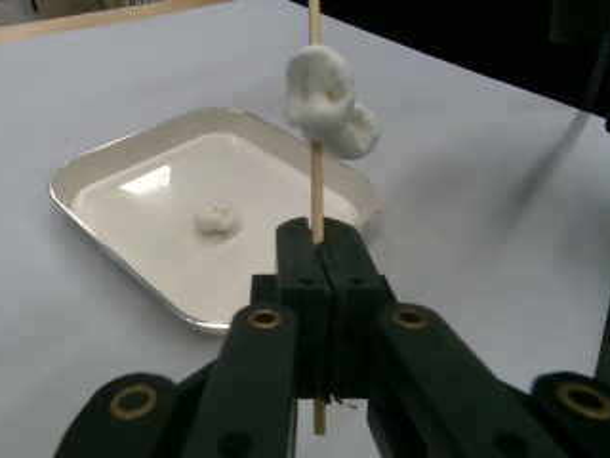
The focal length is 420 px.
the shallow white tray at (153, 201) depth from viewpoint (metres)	0.239
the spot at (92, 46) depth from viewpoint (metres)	0.380
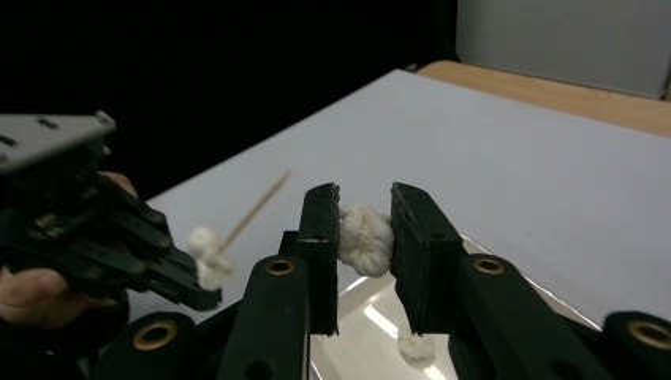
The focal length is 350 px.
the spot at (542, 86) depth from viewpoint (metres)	0.475
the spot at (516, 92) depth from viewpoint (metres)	0.480
